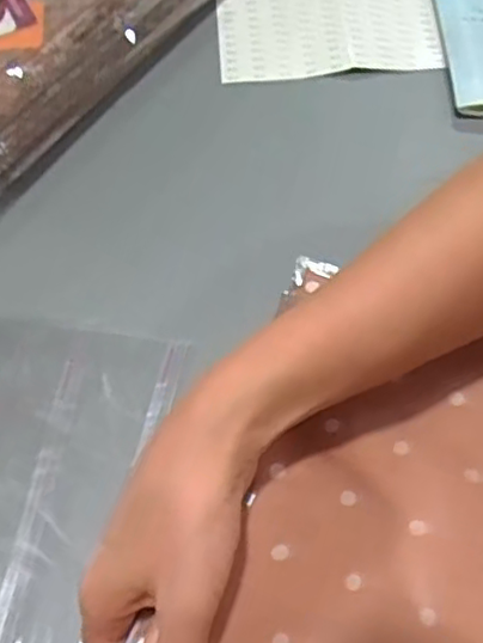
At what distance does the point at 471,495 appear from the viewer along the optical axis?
1.133ft

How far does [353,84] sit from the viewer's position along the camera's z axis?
562mm

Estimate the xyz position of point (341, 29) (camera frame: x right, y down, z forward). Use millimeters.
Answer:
(79, -231, 578)

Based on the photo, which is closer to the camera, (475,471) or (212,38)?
(475,471)

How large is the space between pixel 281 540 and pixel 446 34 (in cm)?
42.6

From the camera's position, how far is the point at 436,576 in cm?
33.3

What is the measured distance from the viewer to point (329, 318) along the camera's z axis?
11.75 inches

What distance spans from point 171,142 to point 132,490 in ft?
1.156

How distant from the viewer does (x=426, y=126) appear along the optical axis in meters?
0.570

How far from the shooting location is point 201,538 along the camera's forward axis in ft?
0.949

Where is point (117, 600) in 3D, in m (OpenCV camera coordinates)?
(-0.048, 0.109, 0.308)

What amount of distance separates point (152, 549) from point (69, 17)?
0.363 m

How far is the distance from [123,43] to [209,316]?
0.238 metres

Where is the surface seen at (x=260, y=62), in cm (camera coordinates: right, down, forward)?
(1.5, -20.3, 57.9)

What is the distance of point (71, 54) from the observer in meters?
0.497

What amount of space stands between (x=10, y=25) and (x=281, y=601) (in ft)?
1.277

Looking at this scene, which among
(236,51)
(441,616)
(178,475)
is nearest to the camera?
(178,475)

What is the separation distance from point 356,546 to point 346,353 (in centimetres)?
9.4

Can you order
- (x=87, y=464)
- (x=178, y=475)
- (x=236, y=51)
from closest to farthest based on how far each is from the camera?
(x=178, y=475), (x=87, y=464), (x=236, y=51)

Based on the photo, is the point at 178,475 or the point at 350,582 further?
the point at 350,582

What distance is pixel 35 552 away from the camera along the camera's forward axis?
393 mm

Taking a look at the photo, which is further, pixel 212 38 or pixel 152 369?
pixel 212 38

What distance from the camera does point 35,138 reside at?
0.517m
